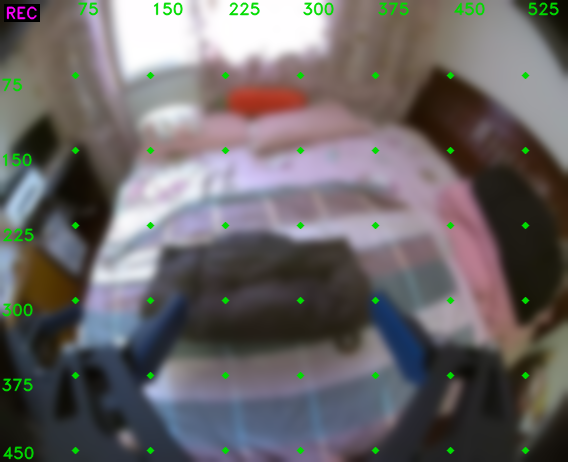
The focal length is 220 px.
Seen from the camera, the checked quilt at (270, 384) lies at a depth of 473 millimeters.
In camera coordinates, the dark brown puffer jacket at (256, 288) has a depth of 516 millimeters.
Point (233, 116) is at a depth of 1116 millimeters.
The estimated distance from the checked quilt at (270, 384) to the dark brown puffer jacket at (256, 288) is 267 millimeters.
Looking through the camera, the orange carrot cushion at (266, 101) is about 1101 millimeters away.
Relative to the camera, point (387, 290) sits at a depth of 623 millimeters.
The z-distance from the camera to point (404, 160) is 1071 millimeters.
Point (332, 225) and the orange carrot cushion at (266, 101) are 871 millimeters apart.
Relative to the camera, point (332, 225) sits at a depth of 770 millimeters.
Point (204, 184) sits 911 millimeters from the camera.
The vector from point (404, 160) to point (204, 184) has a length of 1113 millimeters.
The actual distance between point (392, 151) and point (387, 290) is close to 907 millimeters.
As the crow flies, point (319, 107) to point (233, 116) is 533 millimeters.
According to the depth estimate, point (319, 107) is 1161 millimeters from the camera.
